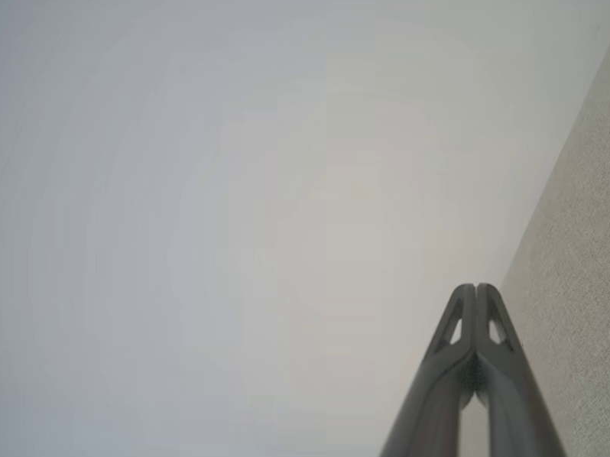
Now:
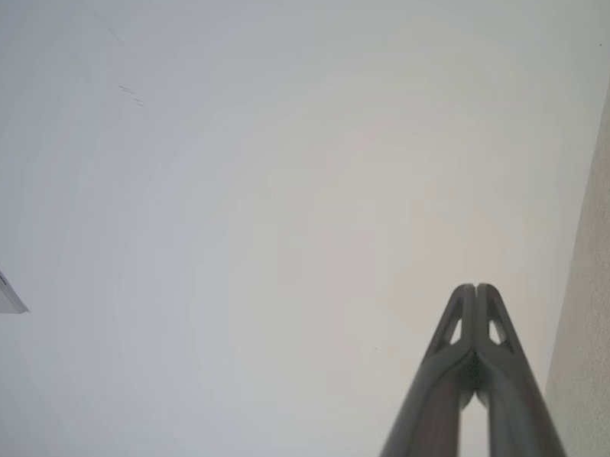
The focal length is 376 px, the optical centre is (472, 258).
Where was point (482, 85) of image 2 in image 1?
[462, 78]
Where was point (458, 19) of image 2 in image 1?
[453, 8]
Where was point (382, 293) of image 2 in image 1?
[313, 259]
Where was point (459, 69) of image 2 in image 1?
[443, 56]
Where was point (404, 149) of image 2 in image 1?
[370, 119]
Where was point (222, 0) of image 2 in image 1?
out of view
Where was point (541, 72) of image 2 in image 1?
[519, 83]
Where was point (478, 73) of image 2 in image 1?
[460, 66]
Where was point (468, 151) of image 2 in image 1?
[433, 139]
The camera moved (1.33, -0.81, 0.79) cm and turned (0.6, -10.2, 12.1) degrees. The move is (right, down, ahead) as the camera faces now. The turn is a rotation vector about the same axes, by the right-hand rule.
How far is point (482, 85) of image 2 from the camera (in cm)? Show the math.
In image 1: (462, 78)
Lens distortion: small
Corrected for the turn = (462, 78) rotated by (-0.6, 10.2, -12.1) degrees = (491, 81)
Disparity in x = 491 - 482 = 9 px, too small to triangulate
Estimated depth ≈ 55.3 cm
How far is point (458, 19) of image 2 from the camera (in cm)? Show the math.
In image 1: (453, 8)
Lens distortion: small
Corrected for the turn = (453, 8) rotated by (-0.6, 10.2, -12.1) degrees = (468, 17)
Disparity in x = 468 - 458 = 10 px
Pixels from centre = 468 - 472 = -4 px
Depth = (focal length × move right - pixels from centre × move ahead) / disparity = (376 × 1.33 - (-4) × 0.79) / 10 = (500.08 - (-3.16)) / 10 = 503.24 / 10 = 50.3 cm
